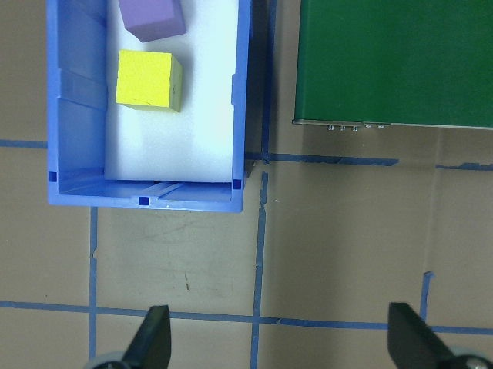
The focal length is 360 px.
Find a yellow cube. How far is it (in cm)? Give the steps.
Pixel: (148, 81)
Edge pixels: (117, 78), (181, 83)
Span in the image = sqrt((181 - 117)^2 + (83 - 78)^2) = 64 px
True span ≈ 7.5 cm
Depth = focal length * true span / span in the image = 360 * 7.5 / 64 = 42.2 cm
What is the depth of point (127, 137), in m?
0.461
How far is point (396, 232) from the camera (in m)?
0.499
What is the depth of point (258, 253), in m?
0.509
